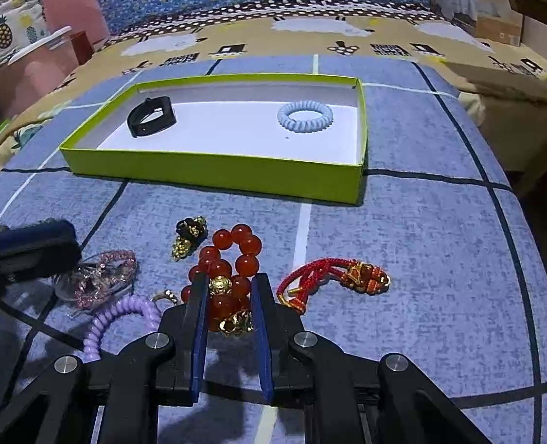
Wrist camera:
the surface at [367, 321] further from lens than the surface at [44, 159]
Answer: No.
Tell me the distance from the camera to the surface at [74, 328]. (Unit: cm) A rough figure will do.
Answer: ~15 cm.
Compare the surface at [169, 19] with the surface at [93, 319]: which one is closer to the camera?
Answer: The surface at [93, 319].
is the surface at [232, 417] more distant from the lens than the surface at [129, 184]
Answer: No.
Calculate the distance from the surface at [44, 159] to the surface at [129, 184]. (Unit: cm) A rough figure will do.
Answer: ~17 cm.
